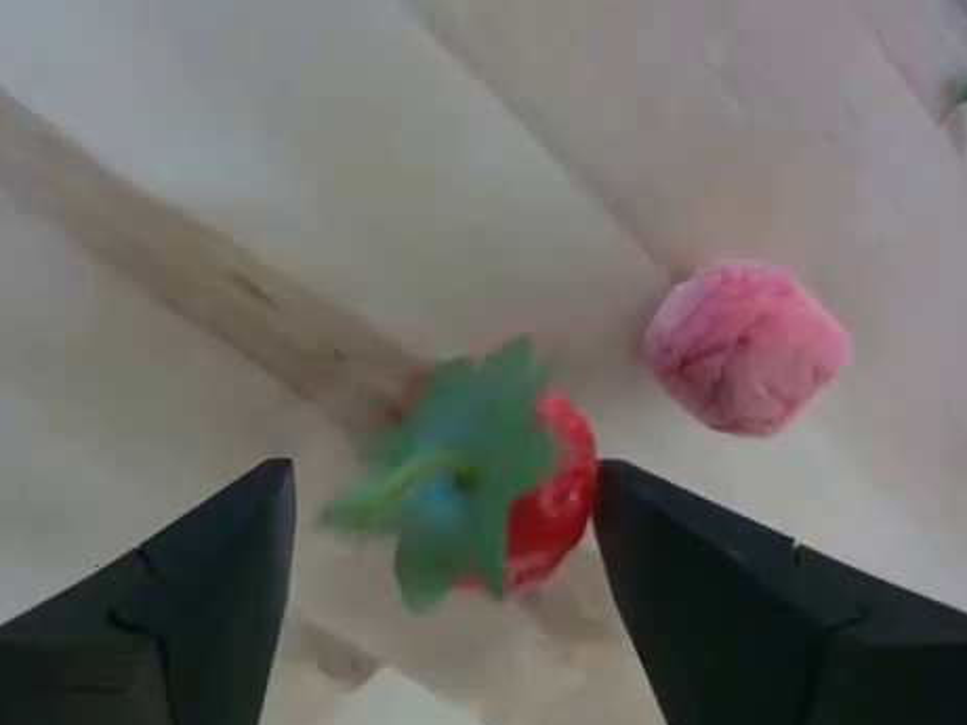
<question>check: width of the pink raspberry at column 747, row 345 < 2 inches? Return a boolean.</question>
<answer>true</answer>
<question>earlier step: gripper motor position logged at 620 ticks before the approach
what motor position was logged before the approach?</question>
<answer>620 ticks</answer>
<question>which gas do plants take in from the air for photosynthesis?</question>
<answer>carbon dioxide</answer>
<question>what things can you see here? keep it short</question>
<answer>a red strawberry with green leaves, a pink lumpy ball-like thing, two dark gripper fingers, a pale wood-look surface</answer>
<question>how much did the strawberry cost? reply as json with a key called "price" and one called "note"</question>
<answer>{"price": null, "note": "can't tell from the photo"}</answer>
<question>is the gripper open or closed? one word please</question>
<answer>open</answer>
